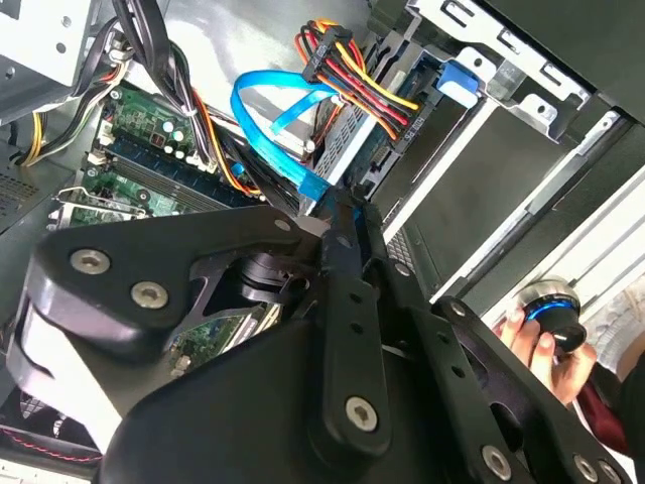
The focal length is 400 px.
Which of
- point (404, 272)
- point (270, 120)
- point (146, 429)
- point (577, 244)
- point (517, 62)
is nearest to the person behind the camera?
point (146, 429)

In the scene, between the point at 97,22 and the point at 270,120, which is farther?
the point at 270,120

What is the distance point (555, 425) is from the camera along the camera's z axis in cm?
8.6

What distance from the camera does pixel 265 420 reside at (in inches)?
2.46

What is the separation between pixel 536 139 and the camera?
0.21 metres

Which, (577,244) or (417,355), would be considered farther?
(577,244)

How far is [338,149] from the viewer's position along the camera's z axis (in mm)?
212

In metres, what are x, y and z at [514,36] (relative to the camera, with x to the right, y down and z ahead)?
(0.071, -0.074, 0.144)

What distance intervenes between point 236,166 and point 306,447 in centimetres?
25.6

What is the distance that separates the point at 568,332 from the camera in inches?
15.89

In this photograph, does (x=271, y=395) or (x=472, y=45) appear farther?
(x=472, y=45)

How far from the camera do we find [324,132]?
0.26 meters

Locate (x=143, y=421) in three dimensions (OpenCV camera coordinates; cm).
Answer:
(-2.4, 2.5, 5.4)

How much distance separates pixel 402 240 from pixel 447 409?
0.778ft

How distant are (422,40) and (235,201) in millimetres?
201

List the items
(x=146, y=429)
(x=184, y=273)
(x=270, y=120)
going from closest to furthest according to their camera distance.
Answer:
(x=146, y=429), (x=184, y=273), (x=270, y=120)

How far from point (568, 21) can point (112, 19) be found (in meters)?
0.21

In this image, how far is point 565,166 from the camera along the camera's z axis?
0.18m

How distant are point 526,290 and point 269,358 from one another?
1.402 feet

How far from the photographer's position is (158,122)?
0.31m

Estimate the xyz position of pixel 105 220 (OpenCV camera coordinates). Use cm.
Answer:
(-19.5, -1.8, 36.0)

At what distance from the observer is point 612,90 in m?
0.15

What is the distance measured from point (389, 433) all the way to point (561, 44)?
0.15 m
